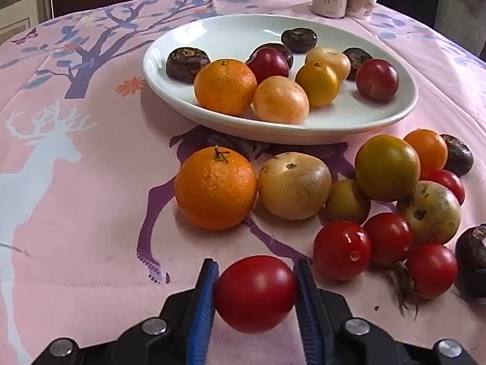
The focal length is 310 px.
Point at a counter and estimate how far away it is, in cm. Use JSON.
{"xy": [58, 264], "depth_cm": 14.6}
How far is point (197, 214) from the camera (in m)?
0.156
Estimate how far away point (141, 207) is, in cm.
18.1
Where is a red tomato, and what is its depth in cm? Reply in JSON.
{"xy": [257, 294], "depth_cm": 10.2}
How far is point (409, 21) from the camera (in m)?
0.518
